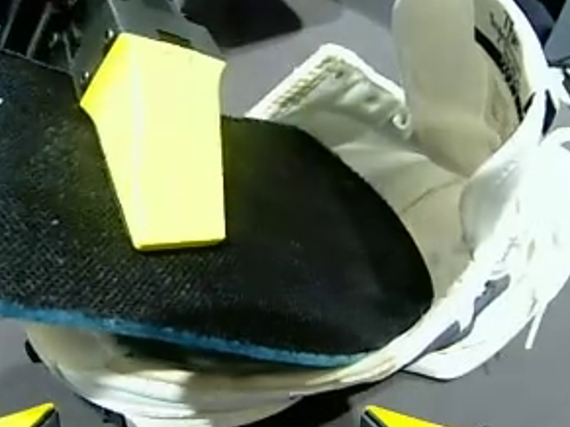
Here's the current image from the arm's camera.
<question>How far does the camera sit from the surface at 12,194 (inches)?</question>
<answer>Around 2 inches.</answer>
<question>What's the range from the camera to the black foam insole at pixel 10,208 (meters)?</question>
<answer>Around 0.05 meters.</answer>
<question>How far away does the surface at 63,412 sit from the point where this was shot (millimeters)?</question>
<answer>Around 163 millimeters.</answer>
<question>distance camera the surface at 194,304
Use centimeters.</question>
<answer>Around 7 centimeters.</answer>
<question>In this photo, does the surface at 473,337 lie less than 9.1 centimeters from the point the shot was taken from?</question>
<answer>No.</answer>
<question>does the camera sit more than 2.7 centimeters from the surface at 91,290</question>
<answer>Yes.</answer>
